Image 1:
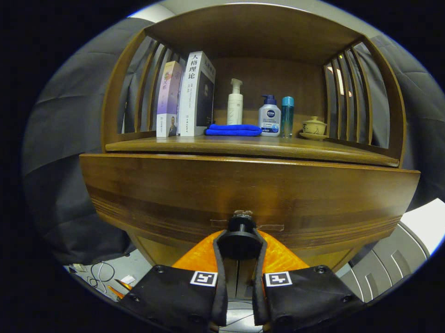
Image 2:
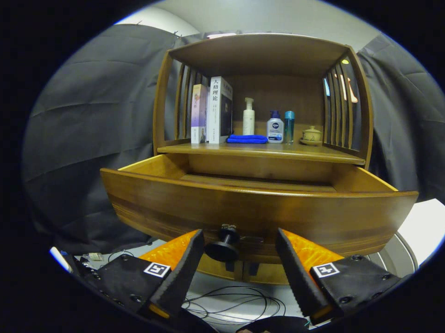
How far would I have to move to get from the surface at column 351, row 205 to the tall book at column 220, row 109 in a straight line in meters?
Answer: 0.462
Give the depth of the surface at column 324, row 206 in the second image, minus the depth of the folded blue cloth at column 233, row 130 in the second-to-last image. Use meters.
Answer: -0.242
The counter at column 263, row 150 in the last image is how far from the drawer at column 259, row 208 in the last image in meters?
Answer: 0.210
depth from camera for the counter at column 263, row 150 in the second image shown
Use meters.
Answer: 0.324
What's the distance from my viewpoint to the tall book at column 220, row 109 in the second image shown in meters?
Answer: 0.465
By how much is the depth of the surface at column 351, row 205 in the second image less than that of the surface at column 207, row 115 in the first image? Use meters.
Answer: 0.306
